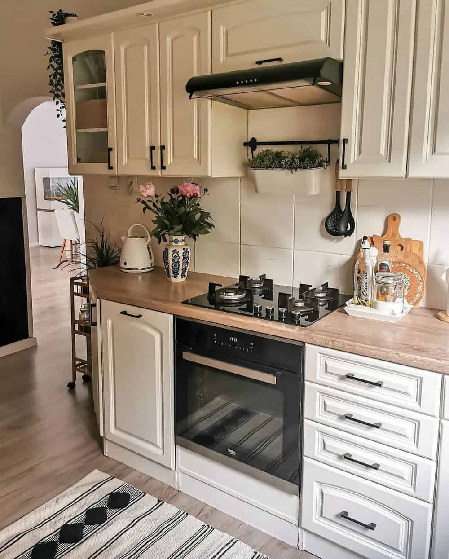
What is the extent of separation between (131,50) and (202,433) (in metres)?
1.86

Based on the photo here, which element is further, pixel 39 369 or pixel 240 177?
pixel 39 369

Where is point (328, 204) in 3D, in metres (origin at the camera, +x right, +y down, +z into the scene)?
(0.47, -0.34, 2.42)

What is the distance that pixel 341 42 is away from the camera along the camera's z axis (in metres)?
1.96

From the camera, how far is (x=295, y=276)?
2580 millimetres

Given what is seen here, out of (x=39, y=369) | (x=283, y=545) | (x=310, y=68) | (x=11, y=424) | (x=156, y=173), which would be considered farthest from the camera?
(x=39, y=369)

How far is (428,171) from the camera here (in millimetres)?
1860

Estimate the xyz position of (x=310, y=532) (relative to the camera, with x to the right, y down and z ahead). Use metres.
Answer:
(0.34, 1.00, 2.08)

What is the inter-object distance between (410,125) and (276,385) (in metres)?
1.07

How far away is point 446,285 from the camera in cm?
215

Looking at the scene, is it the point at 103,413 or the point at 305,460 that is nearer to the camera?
the point at 305,460

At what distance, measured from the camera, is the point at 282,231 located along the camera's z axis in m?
2.59

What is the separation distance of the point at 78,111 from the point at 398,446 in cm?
233

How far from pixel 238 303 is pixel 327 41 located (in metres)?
1.08

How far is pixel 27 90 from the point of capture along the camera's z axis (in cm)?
388

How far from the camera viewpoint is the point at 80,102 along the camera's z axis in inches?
114

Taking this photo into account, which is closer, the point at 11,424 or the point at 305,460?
the point at 305,460

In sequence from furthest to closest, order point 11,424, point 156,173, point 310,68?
point 11,424
point 156,173
point 310,68

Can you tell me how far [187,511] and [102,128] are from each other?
1.96 meters

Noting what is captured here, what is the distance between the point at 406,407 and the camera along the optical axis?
173 centimetres

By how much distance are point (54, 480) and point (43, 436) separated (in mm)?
454

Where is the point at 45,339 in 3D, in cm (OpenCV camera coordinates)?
(-155, 52, 457)

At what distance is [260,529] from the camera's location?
7.33 feet
